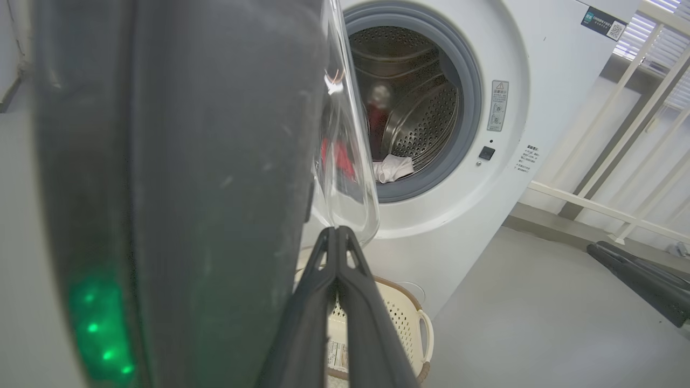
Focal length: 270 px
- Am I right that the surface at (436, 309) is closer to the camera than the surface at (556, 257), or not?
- yes
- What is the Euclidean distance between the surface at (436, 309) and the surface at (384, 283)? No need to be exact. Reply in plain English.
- The distance is about 17 cm.
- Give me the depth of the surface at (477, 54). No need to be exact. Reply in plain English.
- About 40 cm.
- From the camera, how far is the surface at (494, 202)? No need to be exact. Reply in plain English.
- Estimated at 49 cm.
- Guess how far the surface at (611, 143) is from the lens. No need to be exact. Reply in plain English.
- About 116 cm.
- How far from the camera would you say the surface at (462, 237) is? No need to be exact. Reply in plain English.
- That's 54 cm.
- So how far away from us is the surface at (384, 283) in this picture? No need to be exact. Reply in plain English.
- Around 59 cm.
